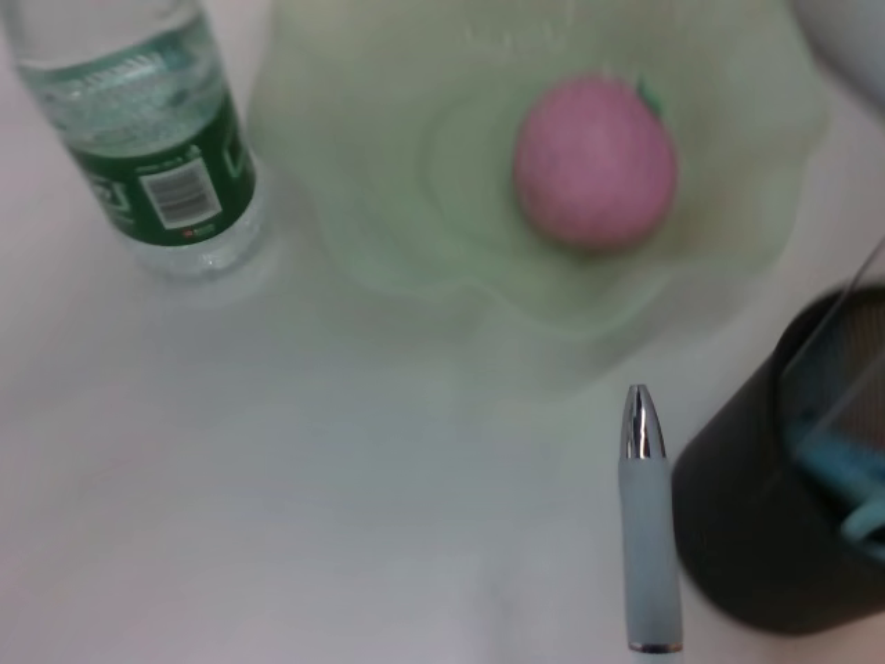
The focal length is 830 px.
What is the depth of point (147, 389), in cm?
32.0
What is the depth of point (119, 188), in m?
0.28
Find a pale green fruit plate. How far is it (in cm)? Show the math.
Location: (375, 208)
Endpoints: (284, 170), (802, 170)
Size in the image = 802 - 284 = 518 px
Actual size ≈ 20.4 cm
Depth = focal length × actual size / size in the image = 830 × 20.4 / 518 = 32.7 cm
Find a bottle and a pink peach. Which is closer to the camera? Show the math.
Bottle: at (154, 139), depth ≈ 26.5 cm
Pink peach: at (595, 158), depth ≈ 30.7 cm
Comparison: 26.5 < 30.7
Answer: bottle
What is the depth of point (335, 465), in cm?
31.0
